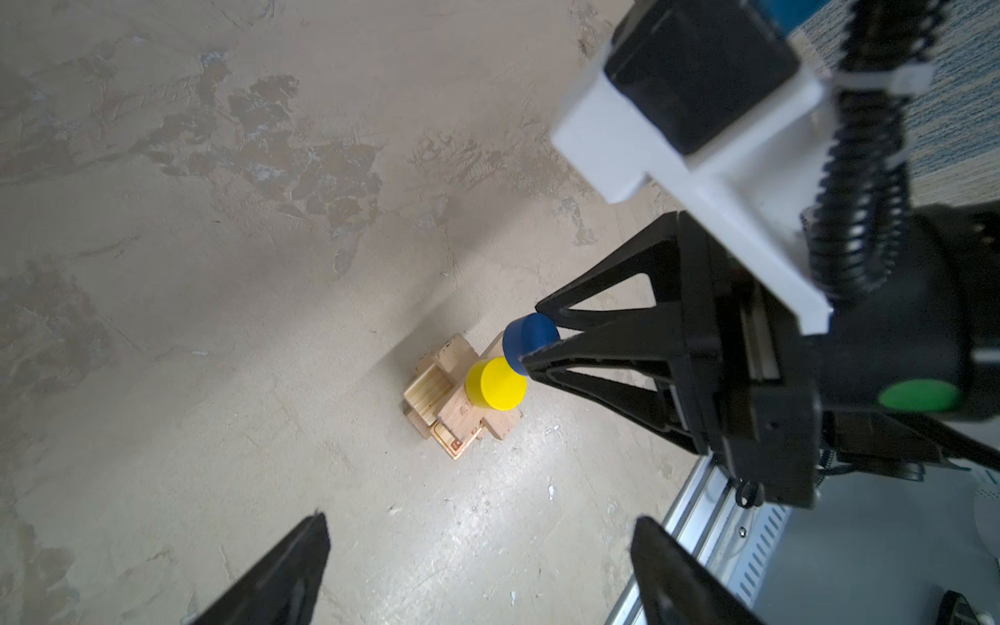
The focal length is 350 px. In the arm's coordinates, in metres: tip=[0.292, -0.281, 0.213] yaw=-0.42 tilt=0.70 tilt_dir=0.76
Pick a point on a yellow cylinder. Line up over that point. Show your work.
Yellow cylinder: at (495, 385)
Spot straight below the gripper: (399, 413)
Error right in the picture: about 0.044 m
Error up in the picture: about 0.024 m
Picture right, in the arm's axes = (cos(yaw), sin(yaw)) = (cos(-0.42), sin(-0.42)) = (0.913, -0.408)
Picture up, in the arm's axes = (-sin(yaw), cos(yaw)) = (0.408, 0.913)
Move = error right * picture right + error up * picture up = 0.044 * (0.913, -0.408) + 0.024 * (0.408, 0.913) = (0.050, 0.004) m
New position = tip + move = (0.292, -0.281) + (0.050, 0.004) = (0.342, -0.277) m
Distance to move = sqrt(0.050^2 + 0.004^2) = 0.050 m
Lined up before the move (within 0.02 m)? 0.050 >= 0.02, so no
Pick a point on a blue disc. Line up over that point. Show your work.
Blue disc: at (529, 333)
Spot straight below the gripper: (399, 413)
Error right in the picture: about 0.051 m
Error up in the picture: about 0.050 m
Picture right, in the arm's axes = (cos(yaw), sin(yaw)) = (cos(-0.42), sin(-0.42)) = (0.913, -0.408)
Picture up, in the arm's axes = (-sin(yaw), cos(yaw)) = (0.408, 0.913)
Move = error right * picture right + error up * picture up = 0.051 * (0.913, -0.408) + 0.050 * (0.408, 0.913) = (0.067, 0.025) m
New position = tip + move = (0.292, -0.281) + (0.067, 0.025) = (0.359, -0.256) m
Distance to move = sqrt(0.067^2 + 0.025^2) = 0.072 m
Lined up before the move (within 0.02 m)? 0.072 >= 0.02, so no
